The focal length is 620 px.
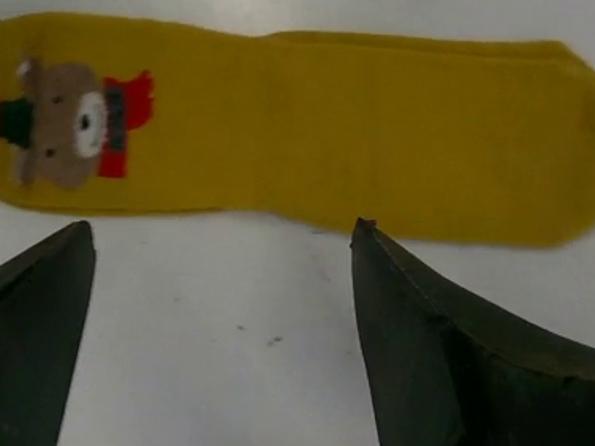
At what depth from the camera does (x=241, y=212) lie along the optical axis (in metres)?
0.275

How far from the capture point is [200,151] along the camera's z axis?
26.4 cm

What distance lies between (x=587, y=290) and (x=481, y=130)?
86mm

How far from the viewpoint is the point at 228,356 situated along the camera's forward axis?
282 millimetres

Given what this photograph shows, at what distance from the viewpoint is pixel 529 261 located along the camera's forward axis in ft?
0.933

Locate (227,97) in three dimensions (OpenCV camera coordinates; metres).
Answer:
(-0.030, -0.054, 0.262)

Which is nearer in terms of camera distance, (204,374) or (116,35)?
(116,35)

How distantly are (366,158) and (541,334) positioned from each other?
0.185m

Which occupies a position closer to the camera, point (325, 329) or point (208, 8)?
point (208, 8)

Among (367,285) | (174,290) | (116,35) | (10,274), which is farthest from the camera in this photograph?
(174,290)

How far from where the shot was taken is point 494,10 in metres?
0.271

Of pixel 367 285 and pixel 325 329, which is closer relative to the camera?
pixel 367 285

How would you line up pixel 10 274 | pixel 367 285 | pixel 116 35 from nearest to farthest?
pixel 10 274 < pixel 367 285 < pixel 116 35

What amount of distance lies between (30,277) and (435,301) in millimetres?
68

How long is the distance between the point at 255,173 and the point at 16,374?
0.175 m

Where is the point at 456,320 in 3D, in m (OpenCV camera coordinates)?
(0.022, 0.014, 0.092)

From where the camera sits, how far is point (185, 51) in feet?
0.848

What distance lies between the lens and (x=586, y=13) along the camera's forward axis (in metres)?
0.273

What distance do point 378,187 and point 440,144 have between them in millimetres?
32

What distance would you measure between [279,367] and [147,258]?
0.076 meters

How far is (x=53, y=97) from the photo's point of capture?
0.840 feet

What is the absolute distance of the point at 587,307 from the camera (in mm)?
289

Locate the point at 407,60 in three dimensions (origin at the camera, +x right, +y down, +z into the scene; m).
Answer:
(0.047, -0.070, 0.266)
